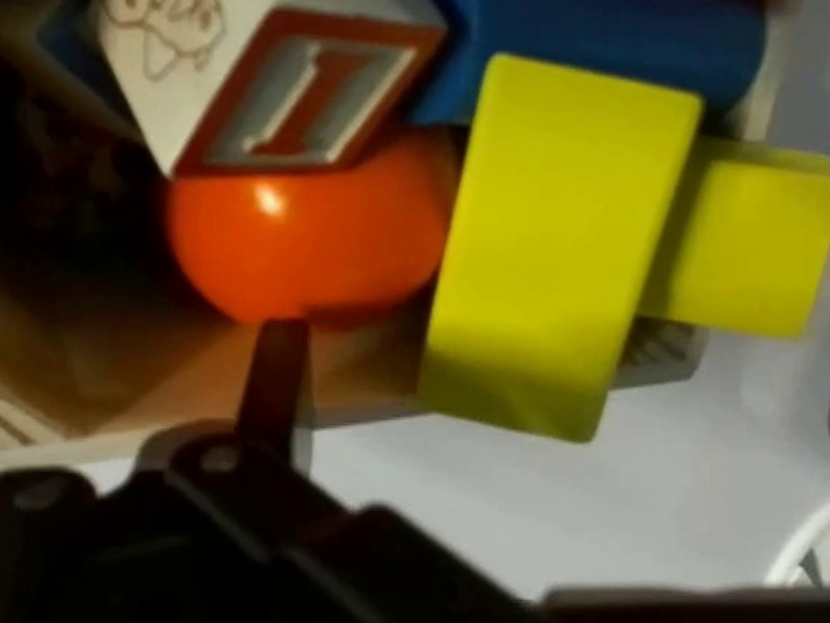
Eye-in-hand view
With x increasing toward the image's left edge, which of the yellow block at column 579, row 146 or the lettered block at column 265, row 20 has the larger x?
the lettered block
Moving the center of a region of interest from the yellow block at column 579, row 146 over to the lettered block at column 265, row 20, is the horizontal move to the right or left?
left
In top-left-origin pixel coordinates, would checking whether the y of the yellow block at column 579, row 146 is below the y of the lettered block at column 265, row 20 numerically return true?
no
